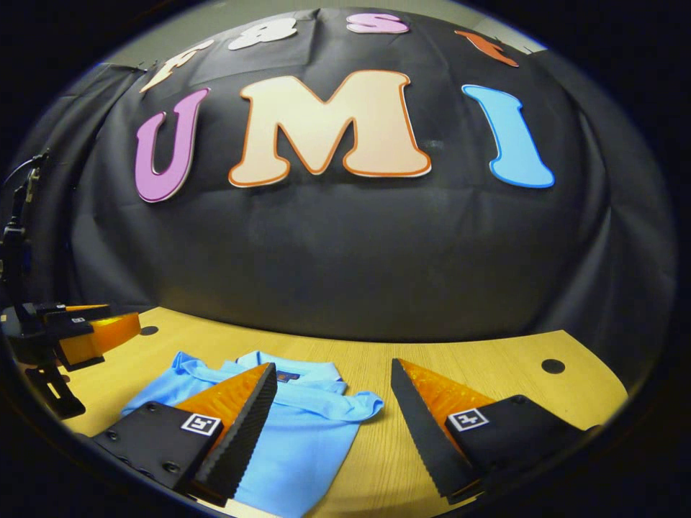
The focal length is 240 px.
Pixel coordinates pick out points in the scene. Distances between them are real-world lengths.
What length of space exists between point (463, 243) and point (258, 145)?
416mm

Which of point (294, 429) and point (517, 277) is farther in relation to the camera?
point (517, 277)

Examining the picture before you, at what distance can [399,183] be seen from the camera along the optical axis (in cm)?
35.2

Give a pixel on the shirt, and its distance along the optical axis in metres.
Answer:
(306,424), 0.190 metres

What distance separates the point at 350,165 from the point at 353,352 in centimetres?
36.3

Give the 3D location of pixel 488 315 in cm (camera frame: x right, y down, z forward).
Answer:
(28.1, 12.2, 37.7)

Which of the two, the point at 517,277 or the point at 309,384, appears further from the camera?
the point at 517,277

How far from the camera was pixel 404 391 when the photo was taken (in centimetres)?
11.6

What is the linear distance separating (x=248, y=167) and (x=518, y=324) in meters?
0.648

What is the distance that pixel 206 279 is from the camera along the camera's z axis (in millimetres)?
421

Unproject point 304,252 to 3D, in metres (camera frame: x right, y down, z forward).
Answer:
(-0.071, -0.013, 0.390)

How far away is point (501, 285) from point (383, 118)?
407 millimetres

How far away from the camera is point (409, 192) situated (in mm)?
353

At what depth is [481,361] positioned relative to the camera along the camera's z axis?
1.010ft

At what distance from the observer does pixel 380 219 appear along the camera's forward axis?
1.200ft

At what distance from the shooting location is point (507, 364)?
0.281m

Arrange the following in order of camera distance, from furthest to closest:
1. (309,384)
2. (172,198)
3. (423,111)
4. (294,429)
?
(172,198)
(423,111)
(309,384)
(294,429)

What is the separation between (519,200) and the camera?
0.330 meters
